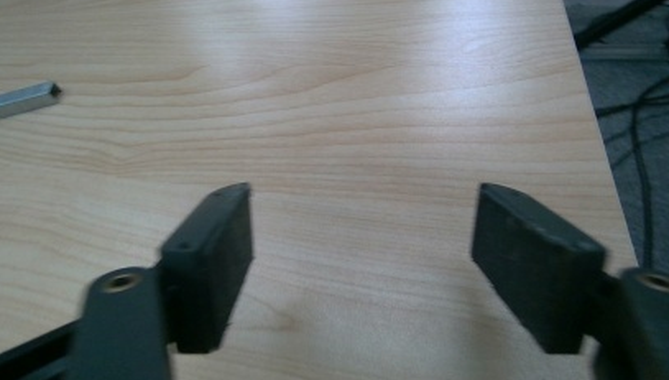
Query: Checking: how far is the staple strip @ column 23, row 99 from my camera right now, in cm? No need to be exact.
Result: 20 centimetres
Query: Is the surface at column 272, row 324 more in the foreground than the surface at column 311, row 180? Answer yes or no.
Result: yes
Query: Depth reading at the surface at column 299, row 268, in cm? No need to be exact.
Result: 12 centimetres
Query: How far off is the surface at column 319, row 101 from whoever took this picture, in cm? No need to be exact.
Result: 17 centimetres
Query: Depth estimate for the surface at column 387, row 282, please. (Unit: cm) No need to be exact.
Result: 12 centimetres
Query: What's farther from the viewpoint: the surface at column 314, row 236 or the surface at column 124, row 88?
Result: the surface at column 124, row 88
Query: how far apart the surface at column 299, row 268 and the staple strip @ column 23, row 99
(Unit: cm) No need to be exact.
Result: 20 centimetres
Query: How far from the surface at column 387, row 282 is the surface at column 311, row 180, in cm? No need to be exact.
Result: 5 centimetres
